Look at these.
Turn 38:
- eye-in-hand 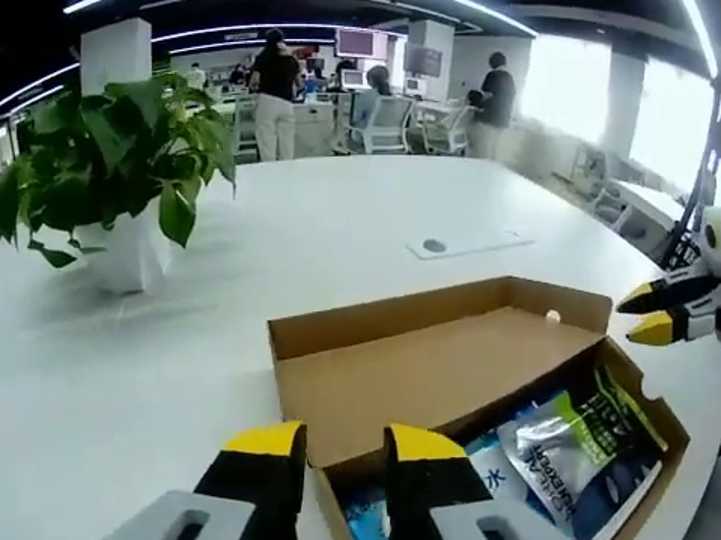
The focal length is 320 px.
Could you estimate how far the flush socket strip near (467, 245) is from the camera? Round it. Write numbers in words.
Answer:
Fifty-four centimetres
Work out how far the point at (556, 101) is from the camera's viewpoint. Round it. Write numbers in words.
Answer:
Three hundred sixty centimetres
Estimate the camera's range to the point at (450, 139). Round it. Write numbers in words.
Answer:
Two hundred eighty-seven centimetres
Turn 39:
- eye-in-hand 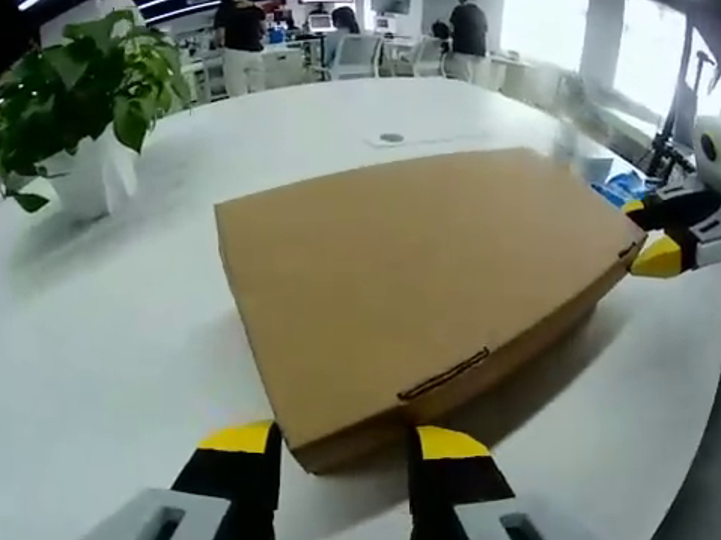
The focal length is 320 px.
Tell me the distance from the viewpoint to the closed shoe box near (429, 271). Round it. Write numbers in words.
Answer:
Fourteen centimetres
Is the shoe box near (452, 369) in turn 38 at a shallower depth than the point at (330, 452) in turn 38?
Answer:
No
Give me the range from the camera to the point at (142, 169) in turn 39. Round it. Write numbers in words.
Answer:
Forty-six centimetres
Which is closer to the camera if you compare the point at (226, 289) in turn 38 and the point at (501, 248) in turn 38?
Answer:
The point at (226, 289) in turn 38
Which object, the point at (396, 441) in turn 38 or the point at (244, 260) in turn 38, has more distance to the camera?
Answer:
The point at (244, 260) in turn 38
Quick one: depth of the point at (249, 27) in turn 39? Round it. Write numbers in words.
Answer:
One hundred eighty-three centimetres
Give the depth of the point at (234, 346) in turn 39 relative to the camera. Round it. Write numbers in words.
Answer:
Twenty-one centimetres
